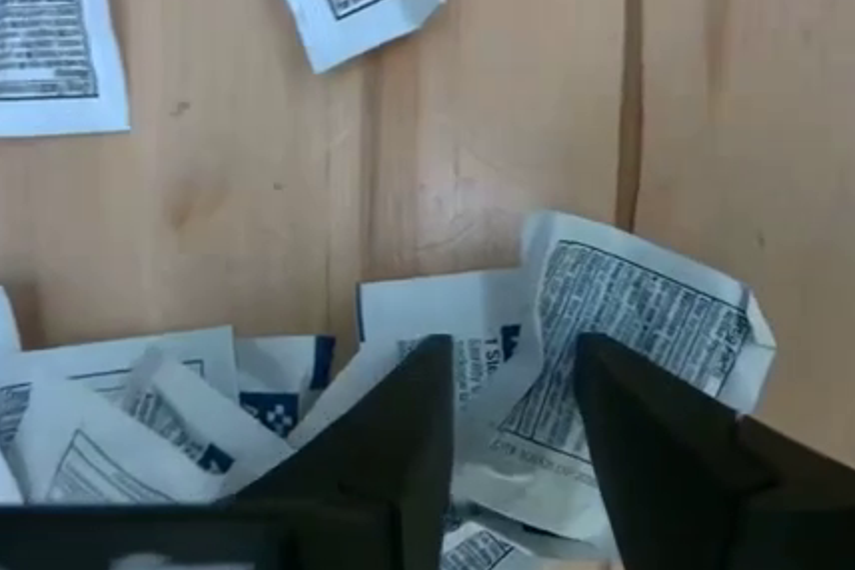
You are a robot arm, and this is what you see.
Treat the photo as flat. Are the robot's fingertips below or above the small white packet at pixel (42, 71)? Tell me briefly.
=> In the photo, the robot's fingertips are below the small white packet at pixel (42, 71).
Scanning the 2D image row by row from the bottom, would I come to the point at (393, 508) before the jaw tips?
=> Yes.
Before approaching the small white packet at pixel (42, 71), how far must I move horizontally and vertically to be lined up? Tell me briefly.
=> 90 mm to the left and 47 mm up, roughly.
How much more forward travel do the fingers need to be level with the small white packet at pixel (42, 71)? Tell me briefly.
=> Roughly 28 mm.
